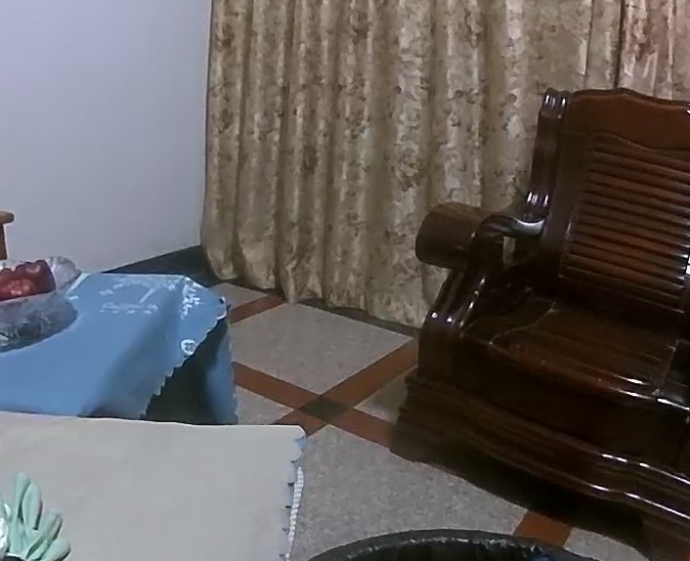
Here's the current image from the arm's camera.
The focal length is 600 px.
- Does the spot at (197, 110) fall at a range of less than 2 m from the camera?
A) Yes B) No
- B
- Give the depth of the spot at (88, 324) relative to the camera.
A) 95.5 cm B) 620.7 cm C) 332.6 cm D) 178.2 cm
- A
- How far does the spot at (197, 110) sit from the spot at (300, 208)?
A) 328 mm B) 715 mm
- B
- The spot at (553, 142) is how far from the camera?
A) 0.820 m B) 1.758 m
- B
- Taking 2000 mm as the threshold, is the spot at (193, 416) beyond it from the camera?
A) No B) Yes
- A
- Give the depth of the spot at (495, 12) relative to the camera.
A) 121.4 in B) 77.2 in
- B
